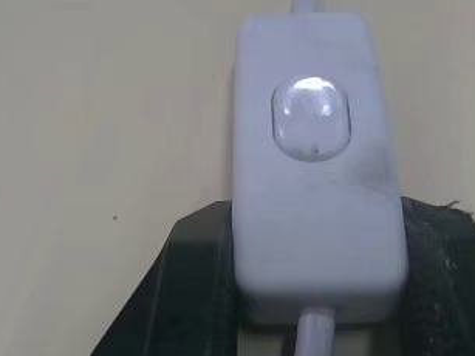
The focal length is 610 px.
### Looking at the picture, what's the actual width of the switch near [316, 154]? Answer in cm.
around 1.1 centimetres

### How far does the camera sit from the switch near [316, 154]? Answer in cm.
around 8.3 centimetres

